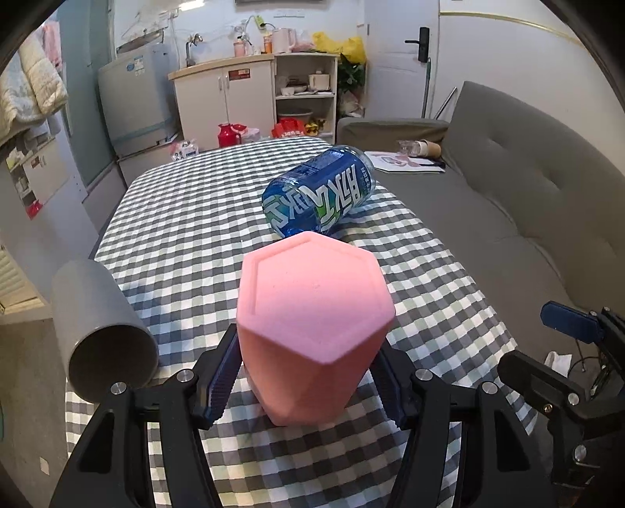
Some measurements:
<question>Estimate the distance from the camera to point (210, 441). Answer in feet. Leave out the unit.</question>
<answer>0.4</answer>
<question>How far apart, point to point, are point (407, 182) and point (328, 73) in feet? Leave out the unit.</question>
<answer>4.8</answer>
<question>Would you say point (328, 73) sits under 3 feet away from the camera?</question>
<answer>no</answer>
